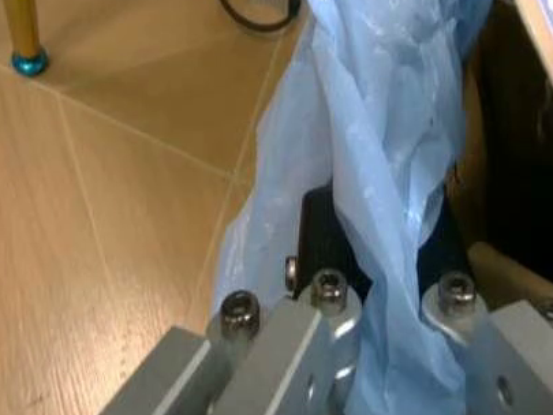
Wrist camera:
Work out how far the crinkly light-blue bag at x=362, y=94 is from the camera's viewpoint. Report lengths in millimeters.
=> 91 mm.
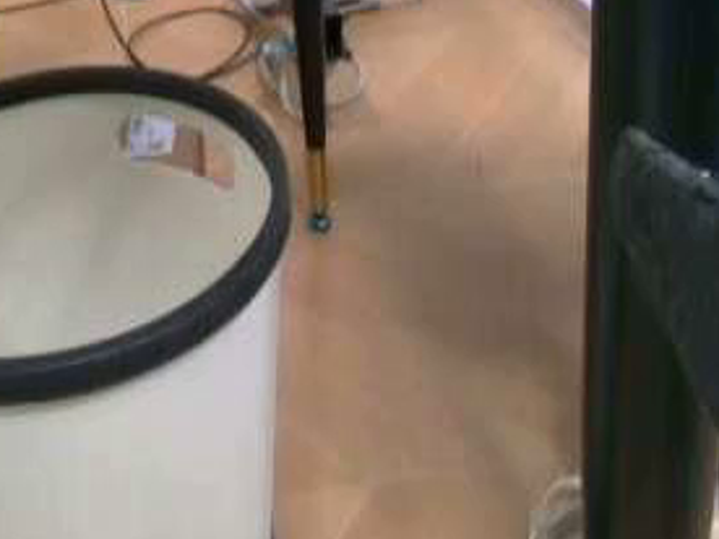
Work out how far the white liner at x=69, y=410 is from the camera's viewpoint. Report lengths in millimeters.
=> 303 mm.
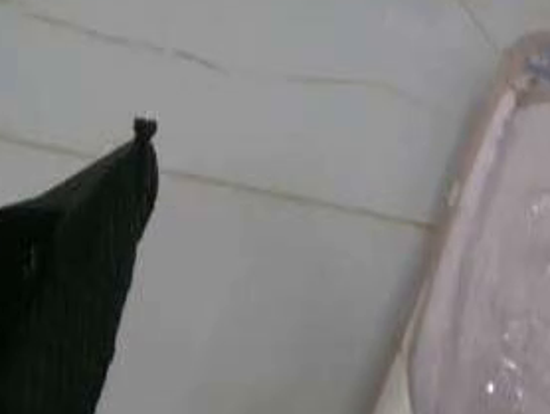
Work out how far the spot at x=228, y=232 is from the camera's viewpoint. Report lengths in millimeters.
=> 182 mm.
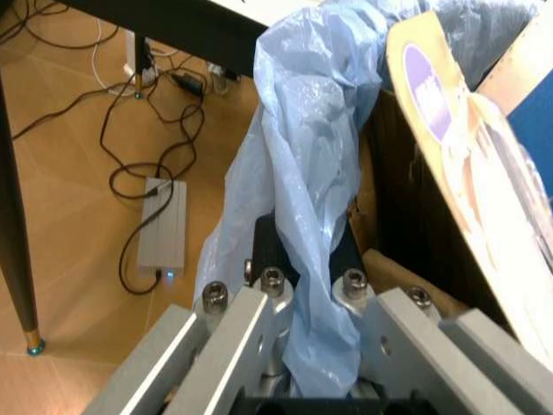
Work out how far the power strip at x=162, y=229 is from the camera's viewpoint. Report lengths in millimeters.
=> 891 mm.
